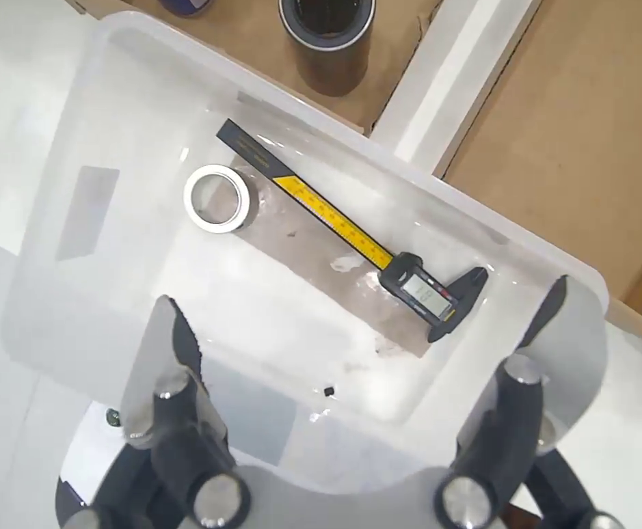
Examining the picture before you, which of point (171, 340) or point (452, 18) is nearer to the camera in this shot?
point (171, 340)

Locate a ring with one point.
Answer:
(218, 199)

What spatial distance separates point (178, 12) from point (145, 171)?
112mm

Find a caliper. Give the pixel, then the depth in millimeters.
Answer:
[349,234], 251 millimeters

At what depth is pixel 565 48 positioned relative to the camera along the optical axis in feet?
0.742

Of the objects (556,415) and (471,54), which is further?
(471,54)

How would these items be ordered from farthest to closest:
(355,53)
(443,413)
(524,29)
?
(443,413), (524,29), (355,53)

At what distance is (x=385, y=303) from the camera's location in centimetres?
26.6

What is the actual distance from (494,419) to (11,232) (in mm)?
368

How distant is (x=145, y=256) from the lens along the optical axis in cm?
27.4

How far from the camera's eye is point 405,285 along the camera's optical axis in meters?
0.247

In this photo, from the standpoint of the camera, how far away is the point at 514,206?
0.811ft

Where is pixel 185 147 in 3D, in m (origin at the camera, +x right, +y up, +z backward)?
(-0.101, 0.087, -0.256)

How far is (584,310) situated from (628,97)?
26.2 cm

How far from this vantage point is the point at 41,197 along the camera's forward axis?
17.2 cm

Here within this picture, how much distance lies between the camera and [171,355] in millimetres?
92

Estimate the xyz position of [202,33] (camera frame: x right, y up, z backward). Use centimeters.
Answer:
(-8.4, 16.5, -24.2)

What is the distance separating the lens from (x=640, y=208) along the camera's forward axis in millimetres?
240

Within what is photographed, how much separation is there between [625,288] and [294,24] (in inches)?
12.55
